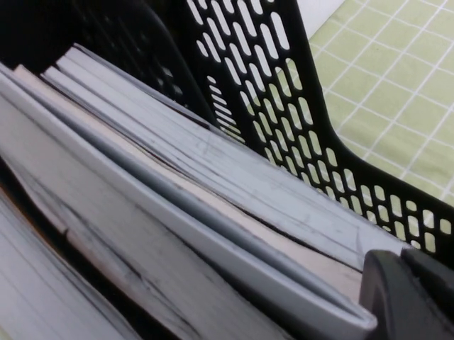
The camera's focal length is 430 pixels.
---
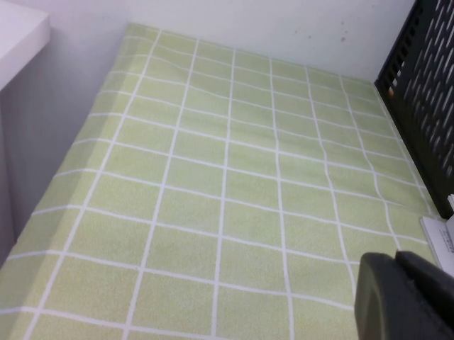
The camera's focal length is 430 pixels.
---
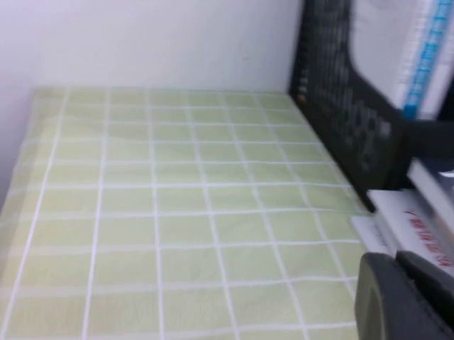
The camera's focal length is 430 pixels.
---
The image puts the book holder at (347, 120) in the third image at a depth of 0.470m.
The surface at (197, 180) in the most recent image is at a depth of 0.433m.
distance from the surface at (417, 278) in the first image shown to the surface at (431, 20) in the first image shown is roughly 0.563m
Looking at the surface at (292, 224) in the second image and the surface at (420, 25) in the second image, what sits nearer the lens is the surface at (292, 224) in the second image.
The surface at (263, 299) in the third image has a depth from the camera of 0.320m.
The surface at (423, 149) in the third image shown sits 0.384m from the camera.
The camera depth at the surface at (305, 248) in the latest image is 0.372m.
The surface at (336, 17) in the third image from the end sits 0.583m from the camera.
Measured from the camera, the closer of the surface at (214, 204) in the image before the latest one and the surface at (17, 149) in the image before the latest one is the surface at (214, 204) in the image before the latest one.
